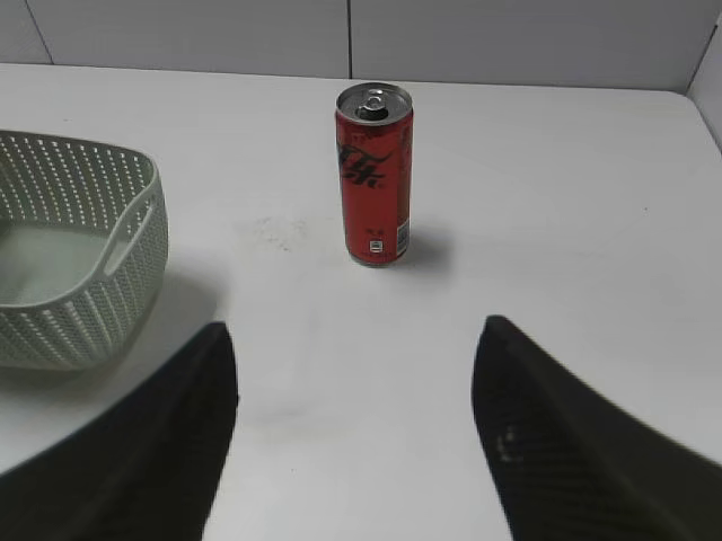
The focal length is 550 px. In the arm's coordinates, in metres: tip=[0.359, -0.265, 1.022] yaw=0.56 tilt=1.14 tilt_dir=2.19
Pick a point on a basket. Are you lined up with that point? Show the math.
Basket: pixel (68, 293)
Spot straight below the gripper: below the image
Gap right in the image ≈ -0.167 m
Gap up in the image ≈ 0.120 m
Image right, in the arm's axes = (cos(yaw), sin(yaw)) = (cos(0.56), sin(0.56)) = (0.847, 0.531)
Image up, in the arm's axes = (-sin(yaw), cos(yaw)) = (-0.531, 0.847)
Move = gap right × image right + gap up × image up = -0.167 × (0.847, 0.531) + 0.120 × (-0.531, 0.847) = (-0.205, 0.013) m
New position = tip + move = (0.359, -0.265) + (-0.205, 0.013) = (0.154, -0.252) m
Distance to move = √((-0.205)² + 0.013²) = 0.205 m
Lined up (within 0.02 m)? 0.205 ≥ 0.02, so no
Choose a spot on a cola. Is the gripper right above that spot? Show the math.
Cola: pixel (372, 174)
Spot straight below the gripper: below the image
Gap right in the image ≈ -0.002 m
Gap up in the image ≈ 0.232 m
Image right, in the arm's axes = (cos(yaw), sin(yaw)) = (cos(0.56), sin(0.56)) = (0.847, 0.531)
Image up, in the arm's axes = (-sin(yaw), cos(yaw)) = (-0.531, 0.847)
Move = gap right × image right + gap up × image up = -0.002 × (0.847, 0.531) + 0.232 × (-0.531, 0.847) = (-0.125, 0.195) m
New position = tip + move = (0.359, -0.265) + (-0.125, 0.195) = (0.234, -0.070) m
Distance to move = √((-0.125)² + 0.195²) = 0.232 m
Lined up (within 0.02 m)? 0.232 ≥ 0.02, so no
